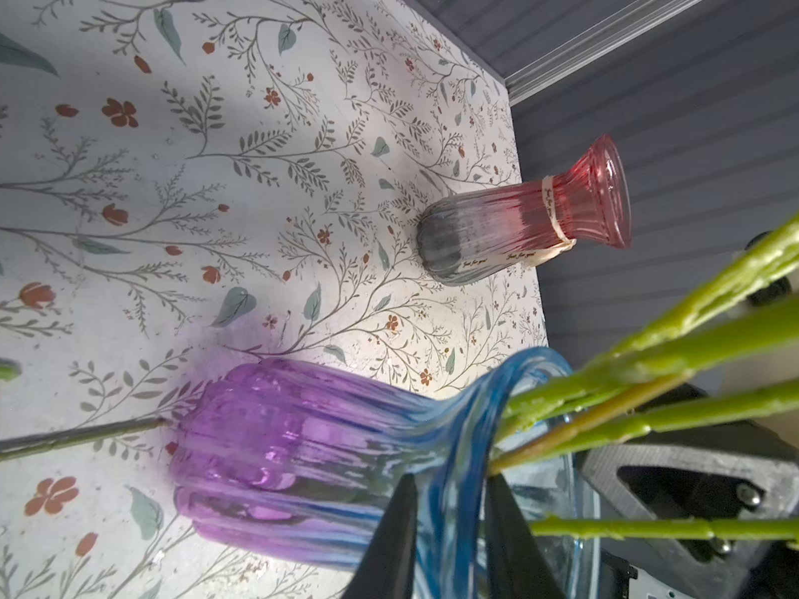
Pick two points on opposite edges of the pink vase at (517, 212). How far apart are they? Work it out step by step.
Actual span ≈ 22.3 cm
Edges: (416, 236), (627, 188)
Span in the image = sqrt((627 - 416)^2 + (236 - 188)^2) = 216 px
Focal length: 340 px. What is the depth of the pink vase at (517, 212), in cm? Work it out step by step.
Depth = focal length * actual span / span in the image = 340 * 22.3 / 216 = 35.1 cm
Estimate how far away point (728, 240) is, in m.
0.549
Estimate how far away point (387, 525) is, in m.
0.073
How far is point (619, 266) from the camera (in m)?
0.650
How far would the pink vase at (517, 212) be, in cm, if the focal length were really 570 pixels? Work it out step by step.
Depth = focal length * actual span / span in the image = 570 * 22.3 / 216 = 58.8 cm
